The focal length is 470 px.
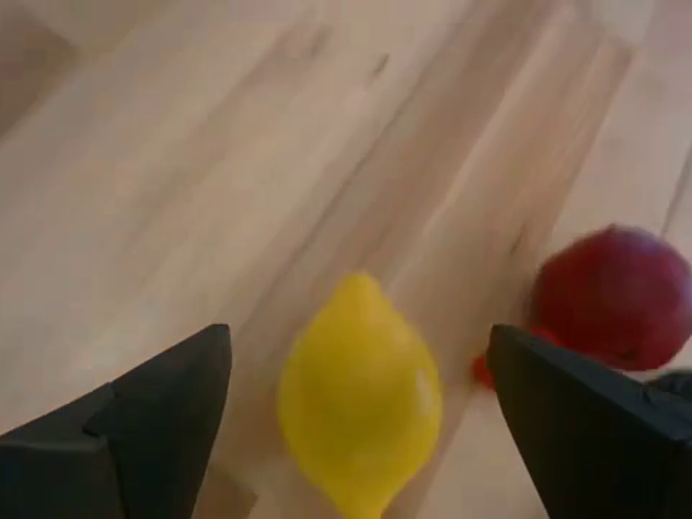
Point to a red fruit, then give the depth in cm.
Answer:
(619, 294), 14.0 cm

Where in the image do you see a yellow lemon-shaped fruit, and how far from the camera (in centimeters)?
(358, 397), 11.1 centimeters

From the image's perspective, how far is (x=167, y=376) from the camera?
0.243 feet

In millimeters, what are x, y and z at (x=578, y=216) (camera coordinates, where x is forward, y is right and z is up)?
(194, 95, 17)

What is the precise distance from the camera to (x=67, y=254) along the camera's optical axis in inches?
5.40

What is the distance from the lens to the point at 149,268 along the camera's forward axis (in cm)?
14.2

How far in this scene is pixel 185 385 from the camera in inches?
2.97

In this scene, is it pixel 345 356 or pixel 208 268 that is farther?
pixel 208 268

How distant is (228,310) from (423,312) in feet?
0.216

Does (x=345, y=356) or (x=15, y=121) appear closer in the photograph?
(x=345, y=356)

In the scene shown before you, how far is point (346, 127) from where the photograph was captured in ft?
0.583

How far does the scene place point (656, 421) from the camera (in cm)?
6.4

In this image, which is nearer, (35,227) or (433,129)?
(35,227)

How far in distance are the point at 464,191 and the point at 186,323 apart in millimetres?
114

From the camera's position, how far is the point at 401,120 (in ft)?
0.608

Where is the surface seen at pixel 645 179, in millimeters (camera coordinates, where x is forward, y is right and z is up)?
(210, 132, 35)

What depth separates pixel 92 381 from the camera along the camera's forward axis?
129 mm

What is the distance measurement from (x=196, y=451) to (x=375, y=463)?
0.045 metres
